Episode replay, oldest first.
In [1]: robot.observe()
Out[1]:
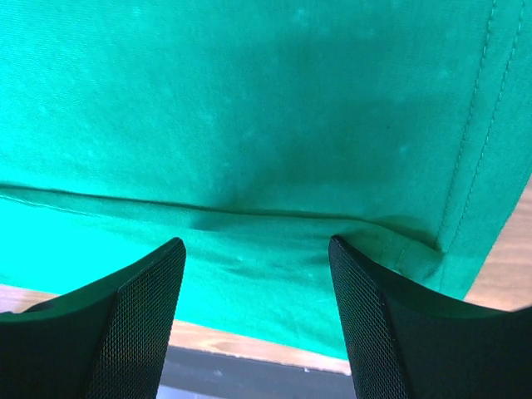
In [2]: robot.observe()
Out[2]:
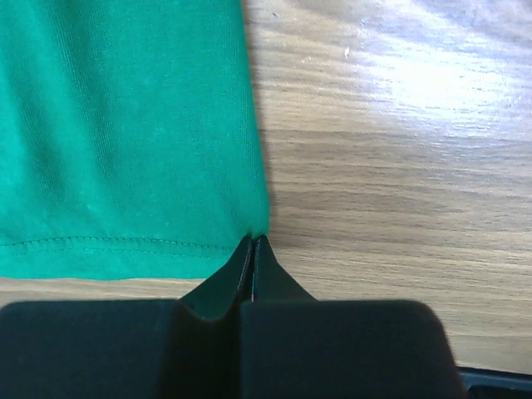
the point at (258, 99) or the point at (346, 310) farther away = point at (258, 99)
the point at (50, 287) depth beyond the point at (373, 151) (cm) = 7
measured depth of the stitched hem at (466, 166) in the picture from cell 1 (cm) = 11
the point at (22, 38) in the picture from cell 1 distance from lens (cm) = 12
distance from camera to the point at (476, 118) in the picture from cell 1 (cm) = 10
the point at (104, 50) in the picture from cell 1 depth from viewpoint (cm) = 11
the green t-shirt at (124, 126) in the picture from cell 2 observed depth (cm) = 13
